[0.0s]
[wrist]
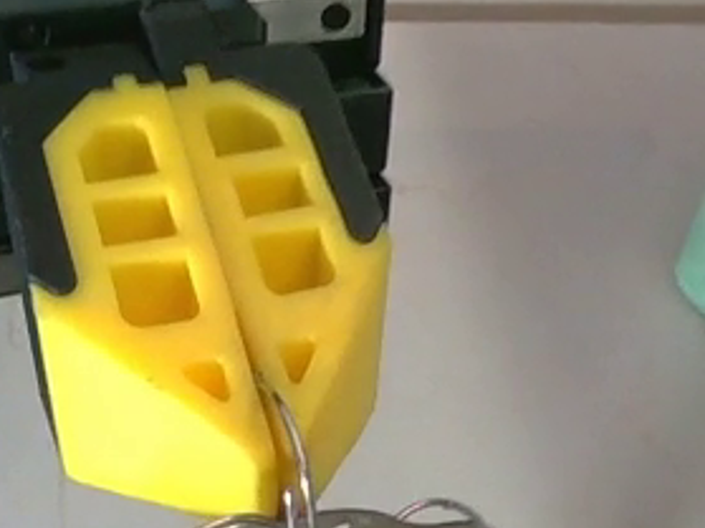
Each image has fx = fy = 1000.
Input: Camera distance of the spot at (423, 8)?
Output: 743 millimetres
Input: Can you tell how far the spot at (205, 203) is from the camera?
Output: 138 millimetres
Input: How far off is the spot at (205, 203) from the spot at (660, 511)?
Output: 314 millimetres
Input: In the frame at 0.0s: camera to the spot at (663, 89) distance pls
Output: 648 millimetres
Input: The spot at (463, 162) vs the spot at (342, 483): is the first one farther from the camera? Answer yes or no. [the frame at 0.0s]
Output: yes
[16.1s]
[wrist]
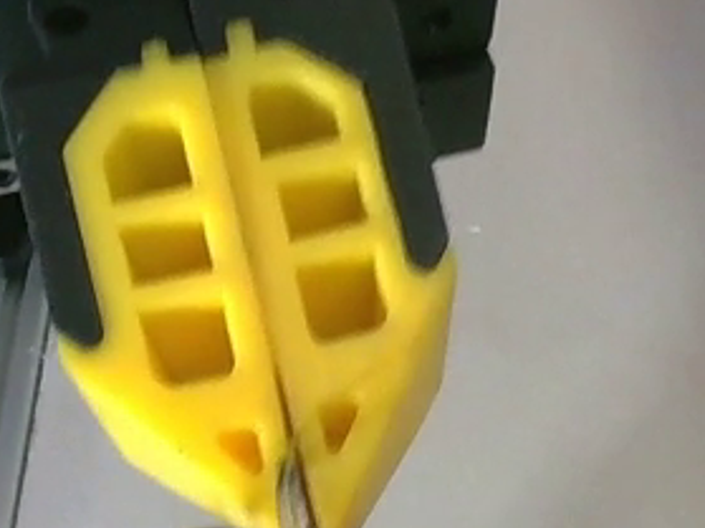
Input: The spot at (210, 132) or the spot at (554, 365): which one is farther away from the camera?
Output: the spot at (554, 365)
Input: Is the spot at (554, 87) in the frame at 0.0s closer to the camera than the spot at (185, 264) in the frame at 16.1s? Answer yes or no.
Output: no
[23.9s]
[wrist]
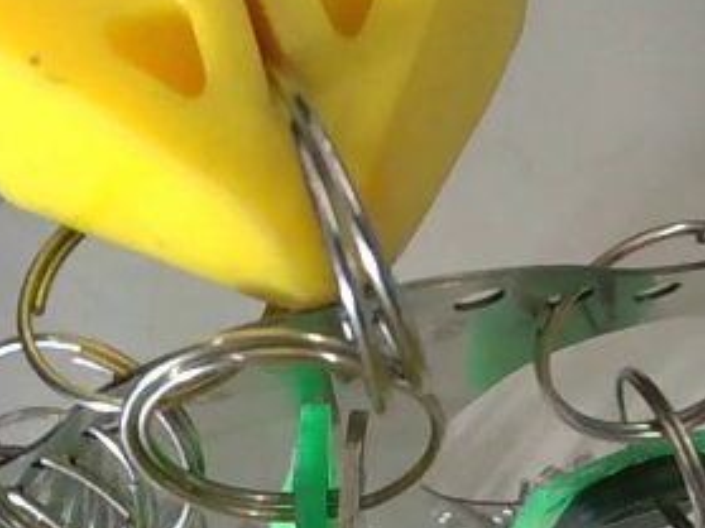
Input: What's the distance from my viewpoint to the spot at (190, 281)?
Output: 291 millimetres
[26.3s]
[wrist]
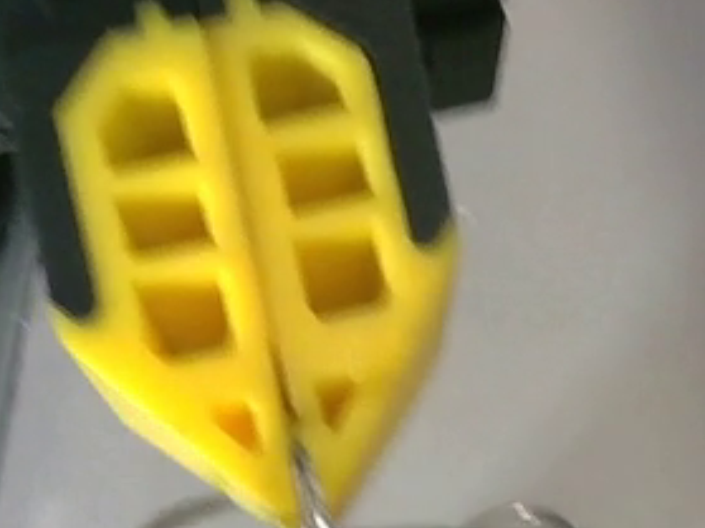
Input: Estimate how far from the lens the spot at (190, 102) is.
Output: 120 millimetres
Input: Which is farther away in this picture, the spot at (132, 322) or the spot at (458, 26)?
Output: the spot at (458, 26)
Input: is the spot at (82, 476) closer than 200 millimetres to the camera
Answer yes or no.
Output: no
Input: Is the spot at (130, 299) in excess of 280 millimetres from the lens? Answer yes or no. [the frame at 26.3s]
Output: no
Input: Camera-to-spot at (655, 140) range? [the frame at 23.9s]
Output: 302 millimetres
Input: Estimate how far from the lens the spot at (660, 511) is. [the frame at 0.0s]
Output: 396 millimetres
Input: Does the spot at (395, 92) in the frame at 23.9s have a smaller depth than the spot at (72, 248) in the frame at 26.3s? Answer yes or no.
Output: yes
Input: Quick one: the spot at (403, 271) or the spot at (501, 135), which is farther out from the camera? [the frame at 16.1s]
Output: the spot at (501, 135)
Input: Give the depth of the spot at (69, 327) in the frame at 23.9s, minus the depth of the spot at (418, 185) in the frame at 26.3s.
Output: 166 millimetres
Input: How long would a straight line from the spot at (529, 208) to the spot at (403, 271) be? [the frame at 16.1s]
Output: 277 millimetres
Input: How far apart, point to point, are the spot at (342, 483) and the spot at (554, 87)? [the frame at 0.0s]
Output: 345 millimetres
